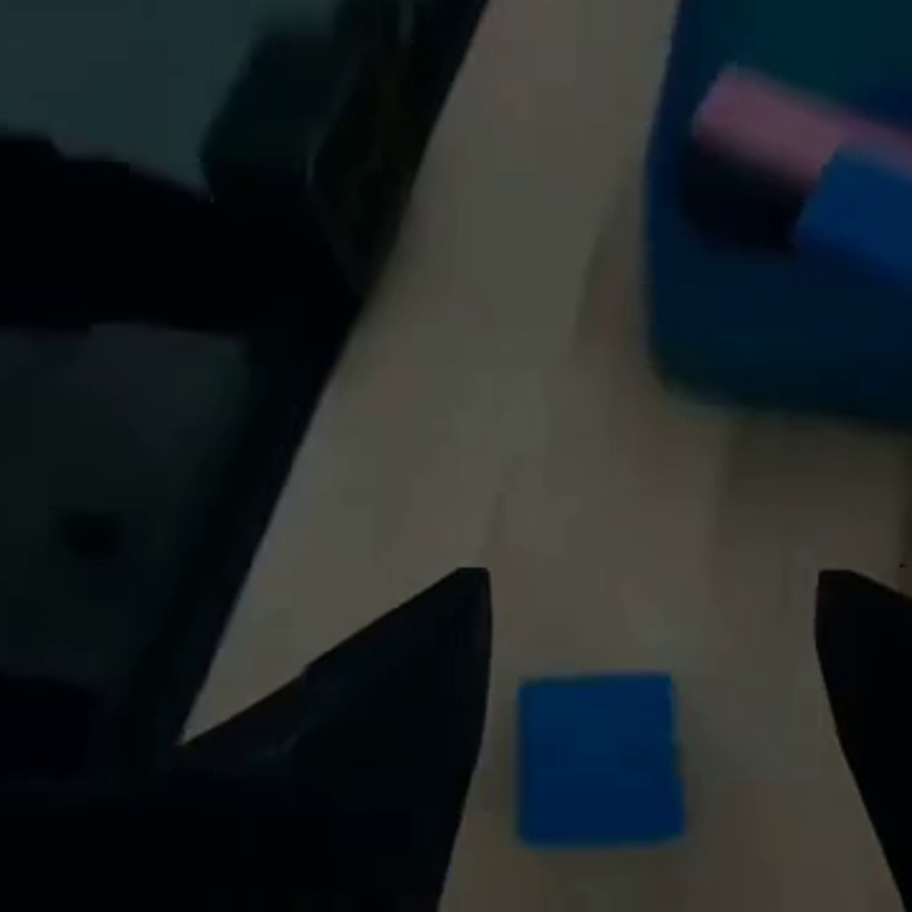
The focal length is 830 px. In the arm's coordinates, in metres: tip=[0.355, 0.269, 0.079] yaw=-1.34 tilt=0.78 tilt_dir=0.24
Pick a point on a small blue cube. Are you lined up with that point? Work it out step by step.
Small blue cube: pixel (601, 756)
Going straight down, the gripper lands at: (639, 669)
Offset right in the picture ≈ -0.007 m
Offset up in the picture ≈ -0.016 m
Picture right, in the arm's axes = (cos(yaw), sin(yaw)) = (cos(-1.34), sin(-1.34)) = (0.229, -0.973)
Picture up, in the arm's axes = (-sin(yaw), cos(yaw)) = (0.973, 0.229)
Move = offset right × picture right + offset up × picture up = -0.007 × (0.229, -0.973) + (-0.016) × (0.973, 0.229) = (-0.017, 0.003) m
New position = tip + move = (0.355, 0.269) + (-0.017, 0.003) = (0.338, 0.272) m
Distance to move = √((-0.017)² + 0.003²) = 0.017 m
Lined up (within 0.02 m)? 0.017 < 0.02, so yes
